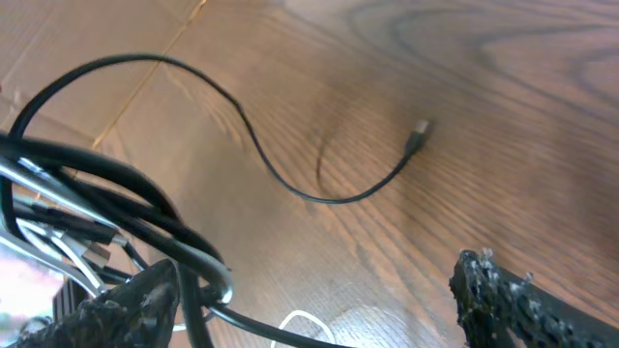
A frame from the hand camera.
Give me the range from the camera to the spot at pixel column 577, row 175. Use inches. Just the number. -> 9.0
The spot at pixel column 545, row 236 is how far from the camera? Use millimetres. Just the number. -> 226
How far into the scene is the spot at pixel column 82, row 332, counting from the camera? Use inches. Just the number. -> 2.3
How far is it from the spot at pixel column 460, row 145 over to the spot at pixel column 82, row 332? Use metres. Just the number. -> 0.299
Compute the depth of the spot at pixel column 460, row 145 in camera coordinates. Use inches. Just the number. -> 11.3
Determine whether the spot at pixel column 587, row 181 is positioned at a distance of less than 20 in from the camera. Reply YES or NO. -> YES
